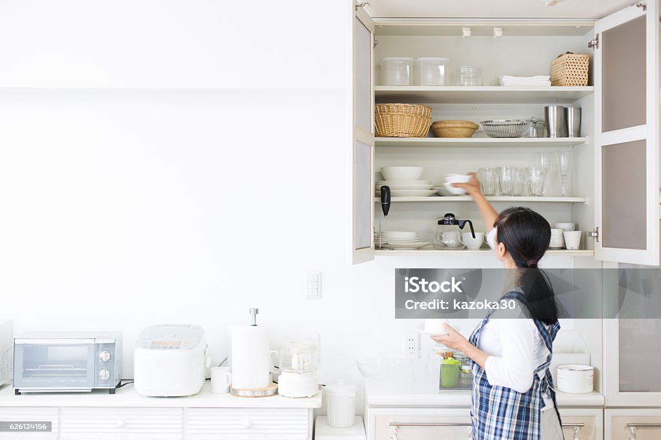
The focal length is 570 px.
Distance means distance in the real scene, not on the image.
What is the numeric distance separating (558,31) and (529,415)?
5.54ft

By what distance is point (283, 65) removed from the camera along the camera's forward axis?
2627 millimetres

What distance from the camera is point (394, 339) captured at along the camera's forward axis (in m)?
2.76

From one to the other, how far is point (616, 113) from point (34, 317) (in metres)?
2.78

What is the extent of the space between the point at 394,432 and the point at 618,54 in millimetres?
1803

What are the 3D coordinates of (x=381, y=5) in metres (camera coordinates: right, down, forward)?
(0.21, -0.88, 2.35)

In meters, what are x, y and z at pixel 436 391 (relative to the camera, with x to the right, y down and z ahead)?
(0.44, 0.71, 2.37)

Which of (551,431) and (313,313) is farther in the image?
(313,313)

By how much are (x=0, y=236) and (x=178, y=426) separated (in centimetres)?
129

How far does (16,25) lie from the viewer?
8.55 feet

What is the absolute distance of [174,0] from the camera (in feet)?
8.61

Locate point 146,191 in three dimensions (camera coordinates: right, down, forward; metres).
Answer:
(-0.89, -0.14, 2.75)

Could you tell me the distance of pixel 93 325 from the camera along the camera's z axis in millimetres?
2750

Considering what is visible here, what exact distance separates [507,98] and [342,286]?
1157mm

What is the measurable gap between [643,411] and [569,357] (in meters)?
0.35

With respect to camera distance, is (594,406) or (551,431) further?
(594,406)

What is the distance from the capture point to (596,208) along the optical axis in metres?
2.45

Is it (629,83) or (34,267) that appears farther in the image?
(34,267)

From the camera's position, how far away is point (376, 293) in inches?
109

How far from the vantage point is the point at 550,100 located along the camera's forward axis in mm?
2648

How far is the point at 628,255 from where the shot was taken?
2.29 meters
